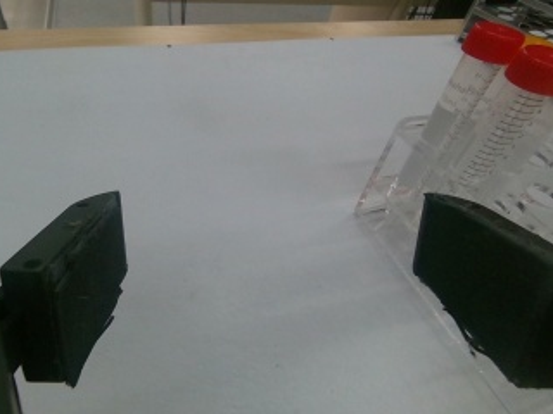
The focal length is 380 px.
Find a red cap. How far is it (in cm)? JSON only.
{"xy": [543, 69], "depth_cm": 13.7}
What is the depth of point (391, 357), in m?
0.18
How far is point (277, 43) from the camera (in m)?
0.43
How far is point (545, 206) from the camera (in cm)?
17.0
